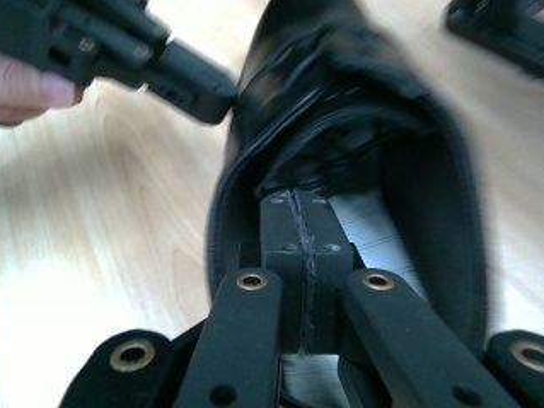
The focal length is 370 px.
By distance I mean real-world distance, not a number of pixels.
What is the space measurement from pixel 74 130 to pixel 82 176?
0.06 metres

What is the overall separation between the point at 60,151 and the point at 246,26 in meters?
0.18

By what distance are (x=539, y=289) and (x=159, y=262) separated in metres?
0.19

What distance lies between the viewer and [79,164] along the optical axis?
0.913 ft

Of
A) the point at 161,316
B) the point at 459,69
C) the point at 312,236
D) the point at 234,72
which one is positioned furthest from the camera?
the point at 234,72

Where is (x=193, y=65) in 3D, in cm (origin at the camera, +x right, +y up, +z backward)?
(-3.7, 6.4, -17.0)

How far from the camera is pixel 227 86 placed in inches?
6.81

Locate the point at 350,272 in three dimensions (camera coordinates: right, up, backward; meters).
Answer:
(0.016, -0.014, -0.079)

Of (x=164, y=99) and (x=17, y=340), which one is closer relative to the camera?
(x=164, y=99)

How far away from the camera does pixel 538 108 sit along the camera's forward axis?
8.10 inches

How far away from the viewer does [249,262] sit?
0.09 m

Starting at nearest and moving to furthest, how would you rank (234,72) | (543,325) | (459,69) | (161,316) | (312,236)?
(312,236) → (543,325) → (161,316) → (459,69) → (234,72)

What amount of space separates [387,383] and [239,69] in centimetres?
26.7

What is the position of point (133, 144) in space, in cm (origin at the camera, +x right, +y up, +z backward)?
(-10.4, 4.5, -27.4)

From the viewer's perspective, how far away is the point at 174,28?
1.107 ft

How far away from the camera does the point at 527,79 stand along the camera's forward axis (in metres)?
0.22

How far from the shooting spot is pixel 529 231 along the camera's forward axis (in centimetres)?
17.6

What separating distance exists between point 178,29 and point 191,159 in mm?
156

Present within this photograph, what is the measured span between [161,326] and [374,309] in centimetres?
16.2

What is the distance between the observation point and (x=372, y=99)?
0.12 m

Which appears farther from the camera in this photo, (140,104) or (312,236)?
(140,104)

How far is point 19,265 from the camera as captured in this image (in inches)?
9.61

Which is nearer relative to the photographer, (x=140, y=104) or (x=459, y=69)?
(x=459, y=69)
